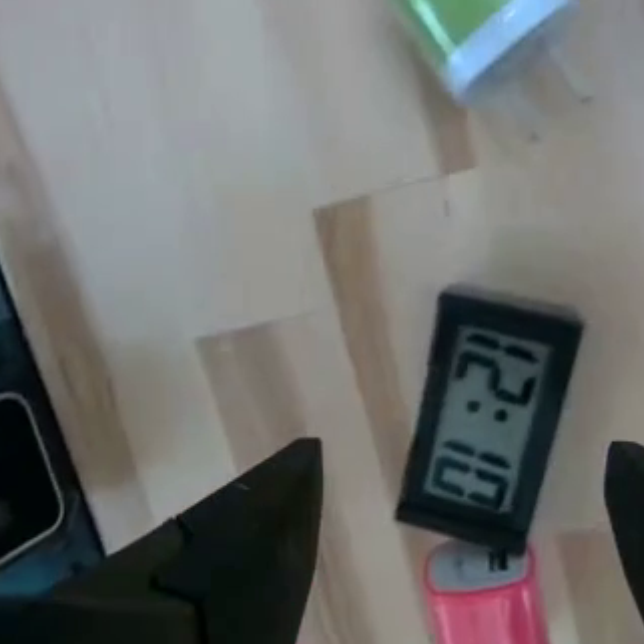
How far does the TCP still need to travel forward to reach the level of the black digital clock near (488,418)? (Unit: millimetres) Number only. 49
Work out how far left or right the black digital clock near (488,418) is from the claw. (Unit: millimetres) Number only. Positive means left. -10
